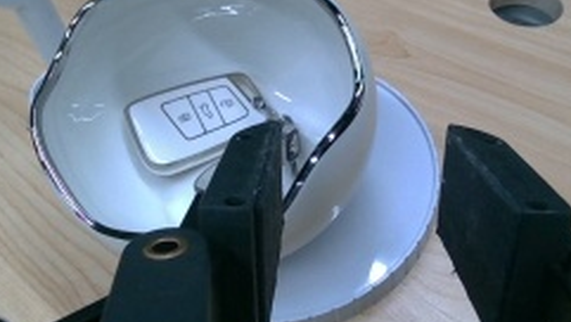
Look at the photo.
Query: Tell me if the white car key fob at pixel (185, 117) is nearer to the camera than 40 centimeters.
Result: Yes
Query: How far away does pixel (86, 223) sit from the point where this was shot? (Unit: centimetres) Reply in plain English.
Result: Pixel (86, 223) sits about 19.3 centimeters away.
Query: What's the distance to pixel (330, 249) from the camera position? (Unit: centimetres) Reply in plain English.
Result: 23.5 centimeters from the camera.
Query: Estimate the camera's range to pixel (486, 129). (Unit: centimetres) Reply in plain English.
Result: Around 28.3 centimeters.
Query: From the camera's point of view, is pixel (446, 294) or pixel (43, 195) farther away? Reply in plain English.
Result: Pixel (43, 195), it's more distant.
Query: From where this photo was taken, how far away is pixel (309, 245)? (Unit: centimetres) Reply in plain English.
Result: I'd say 23.8 centimeters.
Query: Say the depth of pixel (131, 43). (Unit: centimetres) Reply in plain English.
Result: It's 24.2 centimeters away.
